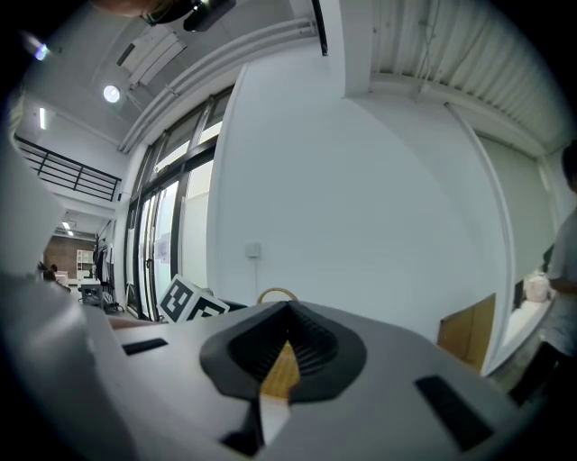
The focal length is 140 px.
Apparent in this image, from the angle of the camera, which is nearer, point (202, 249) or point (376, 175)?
point (376, 175)

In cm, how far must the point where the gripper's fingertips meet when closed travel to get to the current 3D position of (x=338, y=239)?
62.1

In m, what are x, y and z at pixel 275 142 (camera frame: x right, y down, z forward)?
(-0.108, -0.638, 0.868)

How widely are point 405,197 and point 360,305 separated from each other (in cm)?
63.2

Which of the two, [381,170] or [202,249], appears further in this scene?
[202,249]

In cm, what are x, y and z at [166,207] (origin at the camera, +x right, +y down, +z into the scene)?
(-184.5, -35.8, 158.7)

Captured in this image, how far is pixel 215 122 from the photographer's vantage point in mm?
1716

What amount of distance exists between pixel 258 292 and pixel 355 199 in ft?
2.469

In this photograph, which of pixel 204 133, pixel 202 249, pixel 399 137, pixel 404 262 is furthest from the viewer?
pixel 204 133

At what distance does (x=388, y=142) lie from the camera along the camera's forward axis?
26.68 inches

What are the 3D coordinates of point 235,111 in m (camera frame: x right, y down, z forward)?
(-0.562, -1.240, 1.066)

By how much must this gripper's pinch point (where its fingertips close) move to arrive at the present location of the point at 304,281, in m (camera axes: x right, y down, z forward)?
(0.079, 0.208, 0.576)

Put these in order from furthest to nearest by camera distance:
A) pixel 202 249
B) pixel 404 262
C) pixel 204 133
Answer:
pixel 204 133 → pixel 202 249 → pixel 404 262

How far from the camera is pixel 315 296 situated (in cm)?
65.3

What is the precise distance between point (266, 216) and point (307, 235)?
272mm

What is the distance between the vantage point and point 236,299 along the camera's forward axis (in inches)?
29.94

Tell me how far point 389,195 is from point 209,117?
117.46 inches

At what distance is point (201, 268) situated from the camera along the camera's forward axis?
125.4 cm

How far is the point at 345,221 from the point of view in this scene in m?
0.679

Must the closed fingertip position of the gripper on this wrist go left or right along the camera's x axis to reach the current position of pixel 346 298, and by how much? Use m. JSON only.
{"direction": "right", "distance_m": 0.288}

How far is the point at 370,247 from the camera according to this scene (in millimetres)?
626

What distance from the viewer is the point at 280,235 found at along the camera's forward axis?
75.4 cm

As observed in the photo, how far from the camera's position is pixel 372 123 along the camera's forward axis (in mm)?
721

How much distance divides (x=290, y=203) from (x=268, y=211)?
0.471 feet

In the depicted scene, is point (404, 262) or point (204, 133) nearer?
point (404, 262)

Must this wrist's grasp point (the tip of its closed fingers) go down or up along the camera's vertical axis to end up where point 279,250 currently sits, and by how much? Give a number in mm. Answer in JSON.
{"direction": "down", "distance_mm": 54}

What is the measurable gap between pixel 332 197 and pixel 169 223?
6.642 ft
